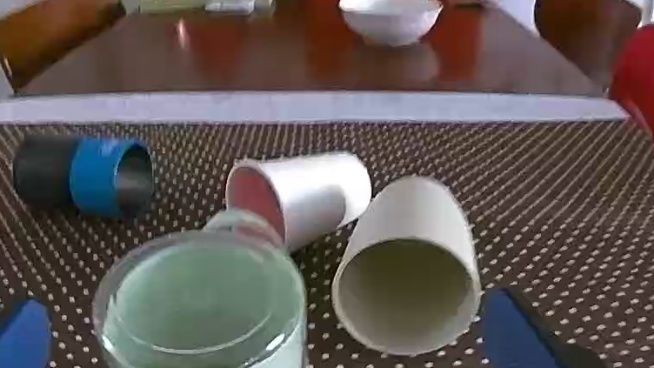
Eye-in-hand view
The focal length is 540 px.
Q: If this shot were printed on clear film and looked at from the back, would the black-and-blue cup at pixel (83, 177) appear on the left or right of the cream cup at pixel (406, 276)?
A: right
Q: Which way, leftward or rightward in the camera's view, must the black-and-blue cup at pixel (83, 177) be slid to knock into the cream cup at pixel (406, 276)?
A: rightward
